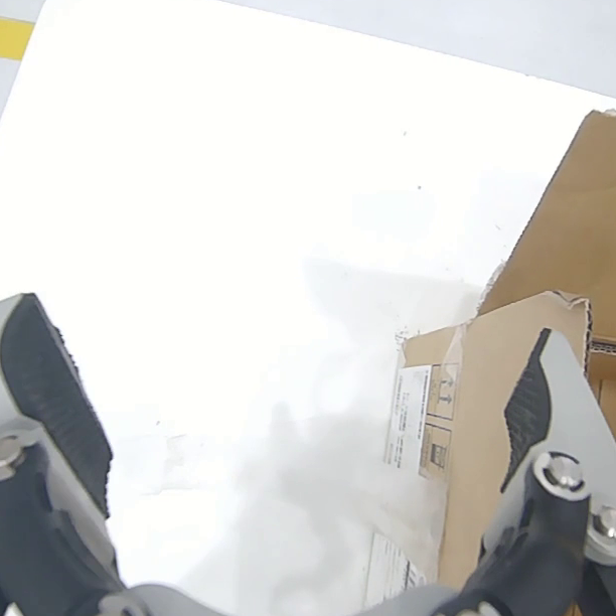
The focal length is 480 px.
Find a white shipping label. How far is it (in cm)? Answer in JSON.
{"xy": [404, 449], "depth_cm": 37.6}
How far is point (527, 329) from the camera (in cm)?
19.9
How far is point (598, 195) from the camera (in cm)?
20.5
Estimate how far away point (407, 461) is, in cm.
36.6
